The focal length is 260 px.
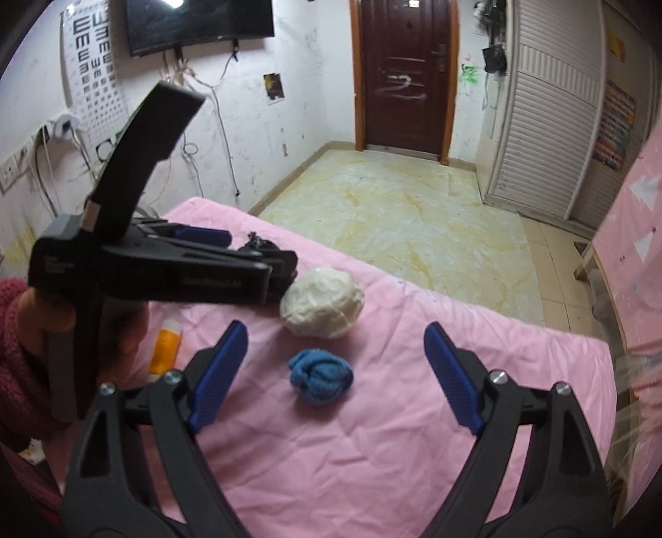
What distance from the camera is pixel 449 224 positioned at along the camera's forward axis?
57.55 inches

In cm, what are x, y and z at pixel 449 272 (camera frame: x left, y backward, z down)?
(-57.4, -119.2, 5.9)

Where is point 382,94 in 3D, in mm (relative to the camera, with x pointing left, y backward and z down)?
(-421, -1892, -1487)

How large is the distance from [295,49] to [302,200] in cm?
120.1

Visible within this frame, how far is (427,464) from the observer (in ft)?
0.352

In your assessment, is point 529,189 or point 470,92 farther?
point 470,92

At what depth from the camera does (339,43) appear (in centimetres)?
161.3

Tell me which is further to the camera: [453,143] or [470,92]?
[453,143]

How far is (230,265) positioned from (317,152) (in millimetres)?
2307

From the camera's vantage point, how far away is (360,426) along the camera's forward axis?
130 millimetres

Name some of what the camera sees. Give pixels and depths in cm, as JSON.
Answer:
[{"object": "blue cloth ball", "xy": [320, 375], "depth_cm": 13.4}, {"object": "orange tube", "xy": [166, 347], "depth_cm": 15.8}]

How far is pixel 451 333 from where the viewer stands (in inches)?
6.59

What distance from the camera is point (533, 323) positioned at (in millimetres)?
928

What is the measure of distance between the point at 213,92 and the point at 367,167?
4.574 feet

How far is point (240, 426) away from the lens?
0.428 ft

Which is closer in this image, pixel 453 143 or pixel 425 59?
pixel 425 59

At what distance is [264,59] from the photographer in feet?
3.806

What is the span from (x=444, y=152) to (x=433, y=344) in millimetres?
2371
